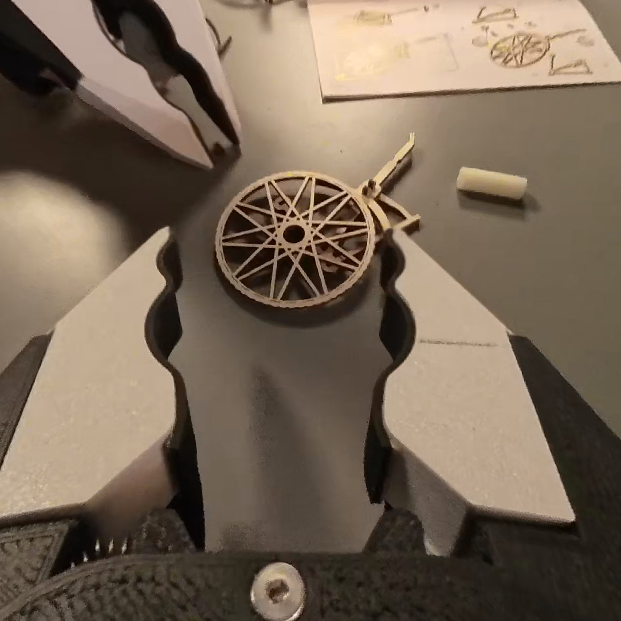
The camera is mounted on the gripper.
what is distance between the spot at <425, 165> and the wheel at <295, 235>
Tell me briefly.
Going straight from the spot at <425, 165> to the wheel at <295, 235> covers 73 mm.
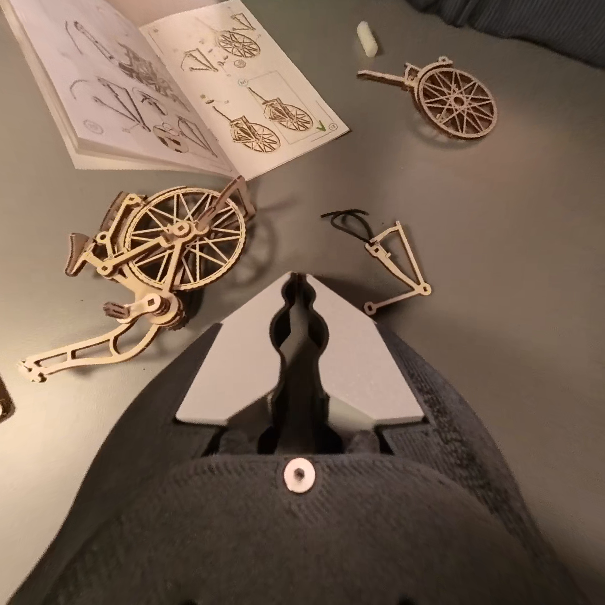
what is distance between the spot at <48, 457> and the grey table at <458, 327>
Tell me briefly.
Going straight from the spot at <48, 457> to the grey table at <458, 327> covers 226 mm.
